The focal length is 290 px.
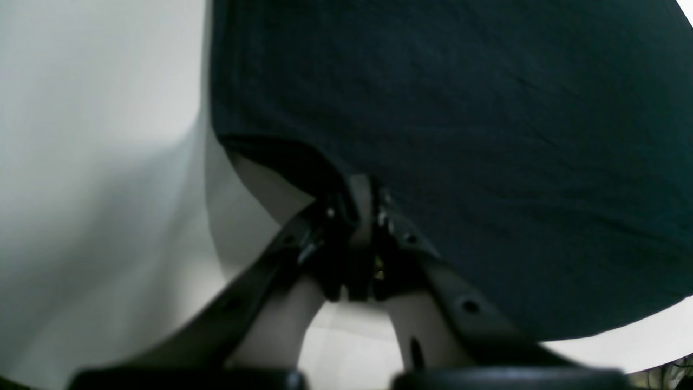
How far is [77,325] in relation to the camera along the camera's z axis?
15.1 cm

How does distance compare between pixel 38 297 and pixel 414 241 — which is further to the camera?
pixel 38 297

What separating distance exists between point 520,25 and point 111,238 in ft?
1.080

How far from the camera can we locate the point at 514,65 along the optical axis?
22.9 centimetres

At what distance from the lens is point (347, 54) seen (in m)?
0.205

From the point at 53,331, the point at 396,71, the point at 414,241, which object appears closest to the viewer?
the point at 414,241

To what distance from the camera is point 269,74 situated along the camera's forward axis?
191mm

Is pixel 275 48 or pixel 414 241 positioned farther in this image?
pixel 275 48

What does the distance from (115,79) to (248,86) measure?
3.63 inches

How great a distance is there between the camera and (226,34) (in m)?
0.206

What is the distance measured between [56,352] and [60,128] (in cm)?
13.0

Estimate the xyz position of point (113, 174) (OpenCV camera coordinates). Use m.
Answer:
(-0.145, -0.015, 0.176)

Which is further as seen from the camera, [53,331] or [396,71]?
[396,71]

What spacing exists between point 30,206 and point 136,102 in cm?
8.4

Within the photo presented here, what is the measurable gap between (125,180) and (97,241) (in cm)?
3.8

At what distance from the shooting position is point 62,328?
0.491 feet

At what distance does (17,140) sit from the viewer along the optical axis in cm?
17.4

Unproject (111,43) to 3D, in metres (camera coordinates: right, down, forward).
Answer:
(-0.165, -0.106, 0.199)

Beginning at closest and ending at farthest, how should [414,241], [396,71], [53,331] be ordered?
[414,241]
[53,331]
[396,71]

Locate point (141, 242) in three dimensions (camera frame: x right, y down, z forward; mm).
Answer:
(-121, 25, 167)

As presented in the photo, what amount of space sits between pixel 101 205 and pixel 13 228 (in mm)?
47

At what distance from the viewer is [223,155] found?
0.603ft

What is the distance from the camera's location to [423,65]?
214 mm
